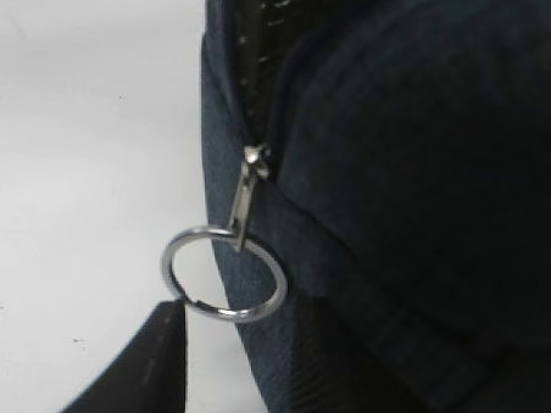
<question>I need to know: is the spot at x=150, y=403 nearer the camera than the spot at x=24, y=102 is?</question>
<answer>yes</answer>
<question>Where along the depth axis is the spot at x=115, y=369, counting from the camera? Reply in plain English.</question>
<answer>88 millimeters from the camera.</answer>
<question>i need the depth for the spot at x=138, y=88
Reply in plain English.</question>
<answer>The camera is 307 millimeters from the spot at x=138, y=88.</answer>
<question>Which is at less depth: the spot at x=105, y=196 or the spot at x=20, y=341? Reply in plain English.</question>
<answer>I'd say the spot at x=20, y=341.</answer>
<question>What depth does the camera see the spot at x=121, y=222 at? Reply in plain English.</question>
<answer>Its depth is about 239 millimeters.</answer>
